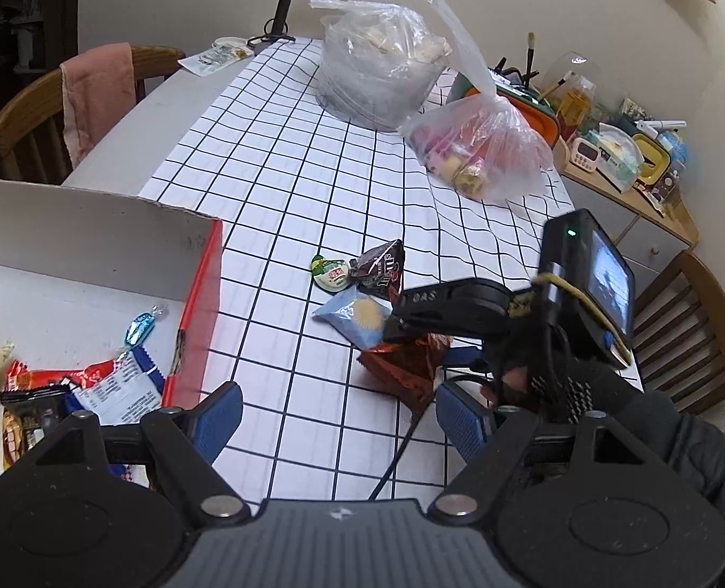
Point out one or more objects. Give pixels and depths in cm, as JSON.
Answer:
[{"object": "red-and-white cardboard box", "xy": [77, 225], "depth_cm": 25.5}, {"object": "pink cloth", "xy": [95, 92], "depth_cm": 55.0}, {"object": "blue foil candy", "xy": [141, 326], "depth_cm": 29.0}]

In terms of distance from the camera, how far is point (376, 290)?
389 mm

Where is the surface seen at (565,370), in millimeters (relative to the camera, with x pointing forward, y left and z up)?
(191, -108, -40)

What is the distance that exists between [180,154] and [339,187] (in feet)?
0.69

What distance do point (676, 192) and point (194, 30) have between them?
4.740 feet

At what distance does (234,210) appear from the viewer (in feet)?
1.38

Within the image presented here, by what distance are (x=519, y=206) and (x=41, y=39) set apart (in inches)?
121.96

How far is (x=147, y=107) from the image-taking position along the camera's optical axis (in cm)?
50.3

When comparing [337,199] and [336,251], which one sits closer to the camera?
[336,251]

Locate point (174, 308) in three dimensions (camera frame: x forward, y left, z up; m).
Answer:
(0.323, 0.164, -0.013)

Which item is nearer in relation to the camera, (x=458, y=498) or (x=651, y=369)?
(x=458, y=498)

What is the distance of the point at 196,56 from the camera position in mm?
646

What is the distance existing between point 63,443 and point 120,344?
257 mm

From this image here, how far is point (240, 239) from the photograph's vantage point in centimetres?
39.9

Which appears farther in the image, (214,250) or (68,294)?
(68,294)

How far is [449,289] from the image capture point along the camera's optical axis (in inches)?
9.66

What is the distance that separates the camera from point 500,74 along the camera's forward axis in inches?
24.27

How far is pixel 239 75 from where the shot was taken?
605 mm
